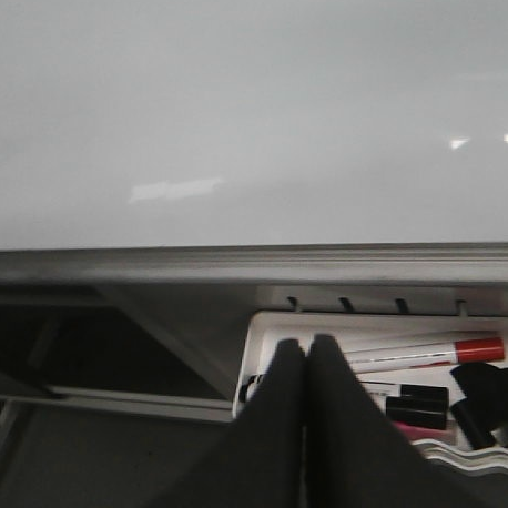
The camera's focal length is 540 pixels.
Query: How far is the marker at (484, 349) from where the fingertips are? Round it. Write numbers in words.
Result: twenty-seven centimetres
